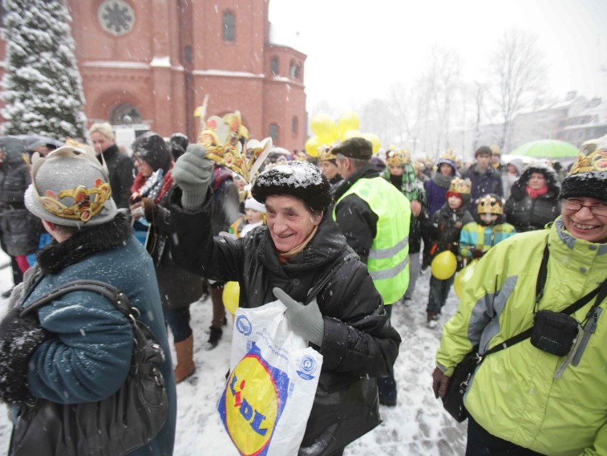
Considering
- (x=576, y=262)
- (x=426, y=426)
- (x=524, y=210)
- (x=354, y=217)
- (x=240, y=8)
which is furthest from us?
(x=240, y=8)

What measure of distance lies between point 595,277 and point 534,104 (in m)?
36.6

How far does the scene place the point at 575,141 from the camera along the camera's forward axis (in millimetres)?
53334

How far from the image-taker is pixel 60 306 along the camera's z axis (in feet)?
4.12

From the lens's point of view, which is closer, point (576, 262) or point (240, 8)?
point (576, 262)

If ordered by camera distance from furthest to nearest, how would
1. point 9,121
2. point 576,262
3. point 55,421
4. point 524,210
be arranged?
point 9,121 > point 524,210 > point 576,262 > point 55,421

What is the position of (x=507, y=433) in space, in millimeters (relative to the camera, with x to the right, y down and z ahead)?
(1065, 1074, 1728)

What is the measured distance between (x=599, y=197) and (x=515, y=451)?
141 cm

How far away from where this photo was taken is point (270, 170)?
5.01 feet

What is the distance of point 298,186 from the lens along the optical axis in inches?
57.8

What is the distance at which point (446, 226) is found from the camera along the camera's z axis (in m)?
4.81

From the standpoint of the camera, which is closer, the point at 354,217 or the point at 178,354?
the point at 354,217

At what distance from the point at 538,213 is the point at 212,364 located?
4489mm

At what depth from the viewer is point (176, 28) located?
21087 millimetres

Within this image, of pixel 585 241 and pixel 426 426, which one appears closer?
pixel 585 241

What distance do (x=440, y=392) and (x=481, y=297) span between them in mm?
728

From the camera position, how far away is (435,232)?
5.01 meters

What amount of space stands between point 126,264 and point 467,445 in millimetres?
2270

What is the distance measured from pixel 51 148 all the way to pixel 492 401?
5049 mm

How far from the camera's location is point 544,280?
1.70m

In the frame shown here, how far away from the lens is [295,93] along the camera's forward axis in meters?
25.6

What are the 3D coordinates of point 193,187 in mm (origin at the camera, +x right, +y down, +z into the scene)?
(-471, -173, 1365)

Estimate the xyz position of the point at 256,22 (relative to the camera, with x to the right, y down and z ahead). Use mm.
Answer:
(-3353, -14432, 22564)
